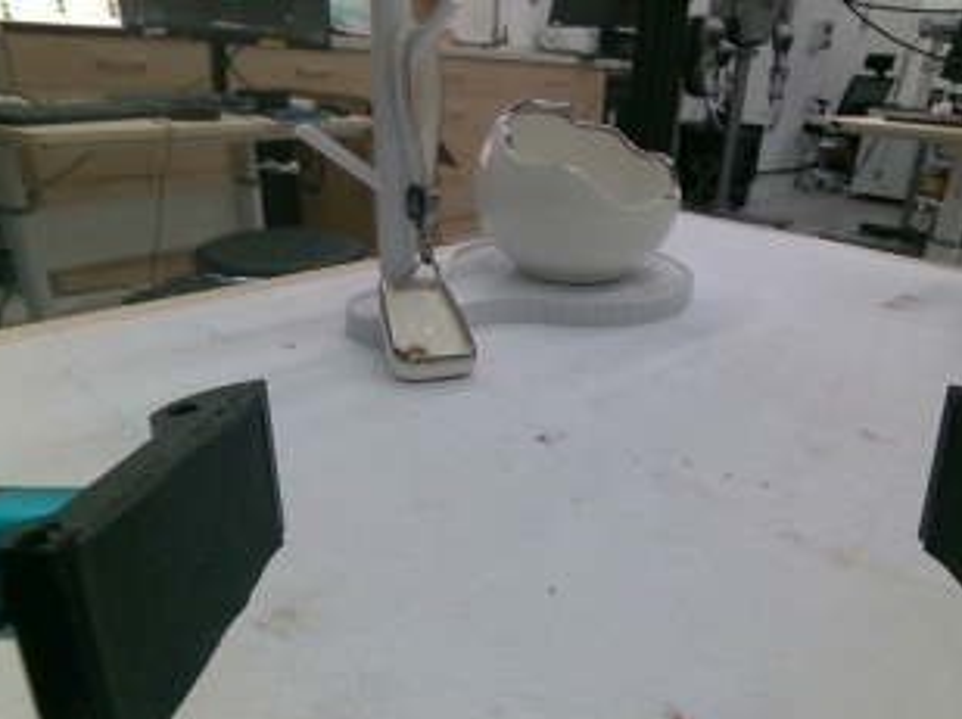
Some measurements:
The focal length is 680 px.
### Can you estimate how wide the white bowl actually is?
Edge to edge, the white bowl spans 12.3 cm.

### From the camera, how far is the white bowl?
The white bowl lies at roughly 38.8 cm from the camera.

